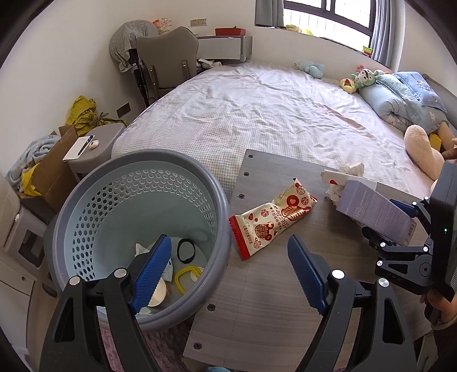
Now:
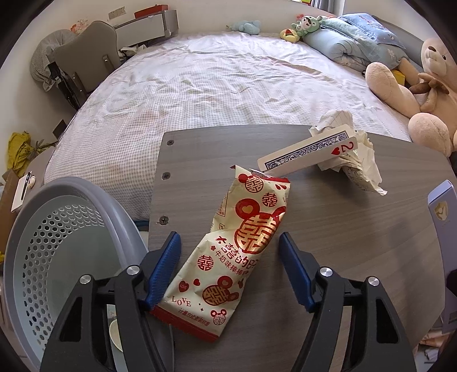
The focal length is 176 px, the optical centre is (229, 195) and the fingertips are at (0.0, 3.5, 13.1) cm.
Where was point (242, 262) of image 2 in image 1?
[282, 220]
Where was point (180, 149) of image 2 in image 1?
[256, 162]
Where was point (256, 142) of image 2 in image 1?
[301, 171]
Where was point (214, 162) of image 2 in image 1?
[275, 175]
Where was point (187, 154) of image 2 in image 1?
[260, 166]
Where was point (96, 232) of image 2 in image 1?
[163, 198]
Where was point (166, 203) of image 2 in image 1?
[244, 188]
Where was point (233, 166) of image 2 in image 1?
[294, 178]
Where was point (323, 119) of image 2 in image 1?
[342, 168]
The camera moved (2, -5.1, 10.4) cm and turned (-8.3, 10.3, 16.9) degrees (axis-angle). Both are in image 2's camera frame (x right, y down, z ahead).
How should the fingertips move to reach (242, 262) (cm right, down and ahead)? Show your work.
Same point in image 1: (282, 220)
Lens distortion: small
Corrected for the turn = (282, 220) rotated by (8.3, -10.3, -16.9) degrees = (250, 183)
Disparity in y = 183 − 262 = -79 px
Pixels from centre = 183 − 195 = -12 px
Depth = (focal length × move down − pixels from centre × move ahead) / disparity = (176 × (-5.1) − (-12) × 10.4) / (-79) = (-897.6 − (-124.8)) / (-79) = -772.8 / (-79) = 9.8 cm
Right of the camera ≈ 0.8 cm
Down from the camera ≈ 3.9 cm
From the fingertips = (right, down, depth) − fingertips = (0.8, 3.9, 9.8) − (0.0, 3.5, 13.1) = (0.8, 0.4, -3.3) cm
Would the fingertips close on that exact spot? maybe
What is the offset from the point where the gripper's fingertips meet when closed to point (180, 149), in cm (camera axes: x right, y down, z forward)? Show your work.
Same point in image 1: (256, 162)
Lens distortion: too large to triangulate
Depth by eye ≈ 16.6 cm
Right of the camera ≈ -4.8 cm
Down from the camera ≈ -4.5 cm
From the fingertips = (right, down, depth) − fingertips = (-4.8, -4.5, 16.6) − (0.0, 3.5, 13.1) = (-4.8, -8.0, 3.5) cm
Would the fingertips close on that exact spot? no
